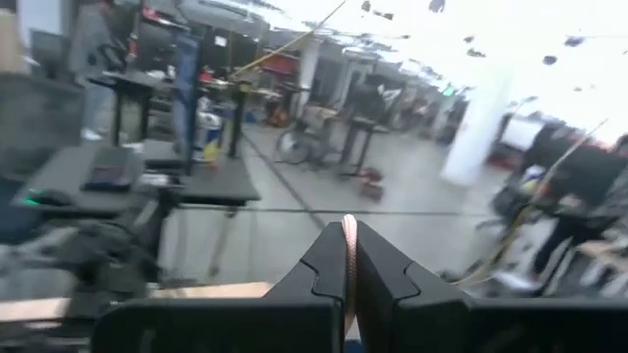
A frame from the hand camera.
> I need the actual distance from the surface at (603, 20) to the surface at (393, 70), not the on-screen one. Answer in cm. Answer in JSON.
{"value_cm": 218}
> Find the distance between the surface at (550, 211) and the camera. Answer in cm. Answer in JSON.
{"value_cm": 239}
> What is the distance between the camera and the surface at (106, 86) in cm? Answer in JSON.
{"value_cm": 231}
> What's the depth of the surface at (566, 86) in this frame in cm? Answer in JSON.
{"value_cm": 353}
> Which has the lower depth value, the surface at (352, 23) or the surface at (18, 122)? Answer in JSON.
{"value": "surface at (18, 122)"}
